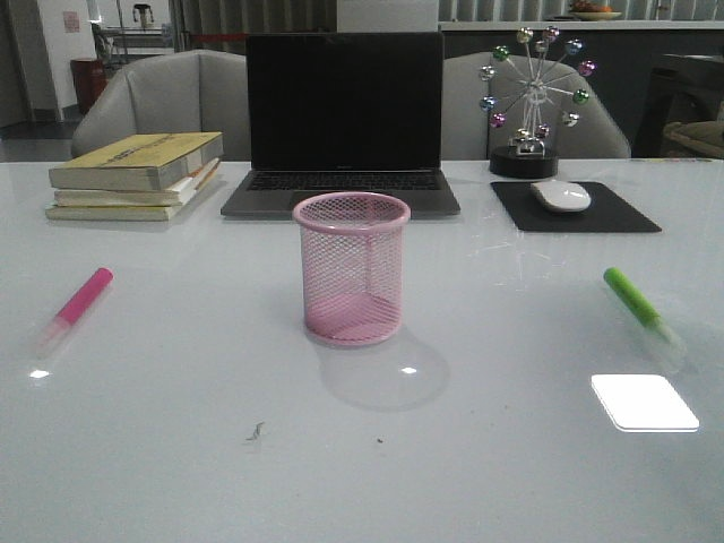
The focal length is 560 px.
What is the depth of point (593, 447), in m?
0.333
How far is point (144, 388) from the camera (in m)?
0.389
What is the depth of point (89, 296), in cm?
48.5
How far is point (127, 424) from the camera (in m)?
0.354
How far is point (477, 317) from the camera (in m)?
0.475
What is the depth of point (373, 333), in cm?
43.1
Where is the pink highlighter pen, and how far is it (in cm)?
(98, 281), 51.2 cm
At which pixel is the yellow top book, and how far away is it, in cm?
(139, 165), 69.4 cm
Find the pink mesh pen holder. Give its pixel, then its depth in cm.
(353, 241), 39.3 cm
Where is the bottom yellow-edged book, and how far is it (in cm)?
(80, 212), 69.6 cm
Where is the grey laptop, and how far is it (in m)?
(327, 113), 0.867 m
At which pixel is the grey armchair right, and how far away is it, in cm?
(490, 101), 114.4 cm
